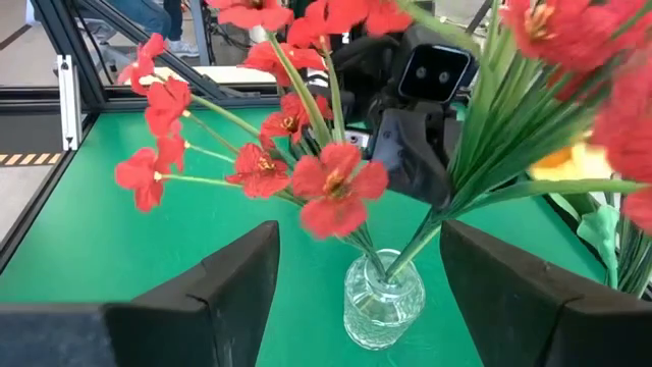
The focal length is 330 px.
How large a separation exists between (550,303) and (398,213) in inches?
16.73

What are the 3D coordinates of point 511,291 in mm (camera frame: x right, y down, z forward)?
(40, 24, 71)

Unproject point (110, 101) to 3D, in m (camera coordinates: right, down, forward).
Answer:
(-0.404, -0.150, 0.617)

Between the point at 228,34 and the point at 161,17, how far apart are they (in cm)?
81.2

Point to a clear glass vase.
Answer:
(382, 300)

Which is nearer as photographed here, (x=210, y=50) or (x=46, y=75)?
(x=210, y=50)

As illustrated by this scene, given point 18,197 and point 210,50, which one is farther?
point 210,50

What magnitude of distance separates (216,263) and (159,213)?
0.432m

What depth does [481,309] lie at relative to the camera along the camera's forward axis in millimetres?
83

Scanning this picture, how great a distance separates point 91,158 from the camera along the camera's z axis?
1.720ft

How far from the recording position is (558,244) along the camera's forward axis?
0.459m

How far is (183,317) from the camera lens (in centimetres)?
5.1

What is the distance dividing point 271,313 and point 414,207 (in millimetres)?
252

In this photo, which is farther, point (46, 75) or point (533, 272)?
point (46, 75)

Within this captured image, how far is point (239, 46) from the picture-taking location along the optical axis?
267.2cm

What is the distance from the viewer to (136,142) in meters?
0.563

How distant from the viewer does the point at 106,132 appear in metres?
0.577

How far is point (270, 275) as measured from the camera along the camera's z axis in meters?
0.092
